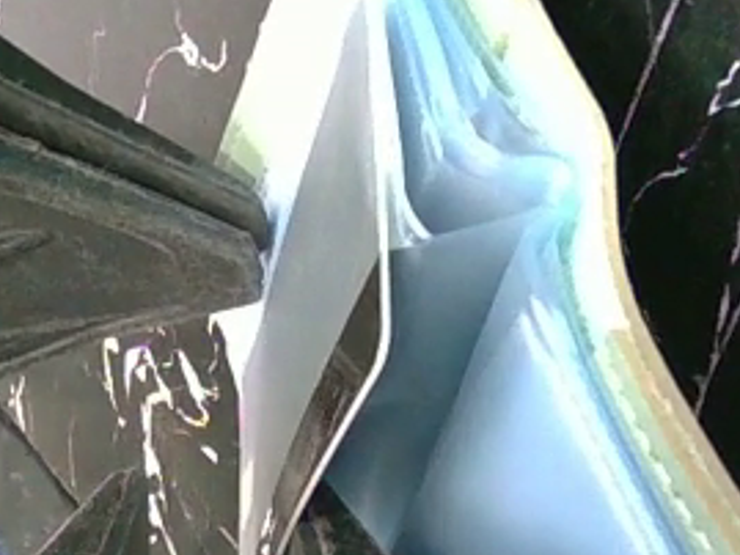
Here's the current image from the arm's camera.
Operator: Please verify whether the lens is less than 10 inches from point 9,166. Write 1 for yes and 0 for no.
Robot: 1
Operator: How far is point 510,155 from where the picture was taken?
Robot: Approx. 4.9 inches
Operator: How far is point 125,92 from me, looking through this camera?
Robot: Approx. 9.1 inches
Operator: I need to know: is point 237,1 nearer the camera than point 422,355 is? Write 1 for yes and 0 for no.
Robot: 0
Operator: How far from the camera would you say point 702,309 is?
Robot: Approx. 5.2 inches
Operator: What is the direct line distance between point 125,92 and point 9,166?
Robot: Approx. 3.1 inches
Operator: How far apart are point 702,309 and point 510,155 in real space, point to point?
Robot: Approx. 1.2 inches
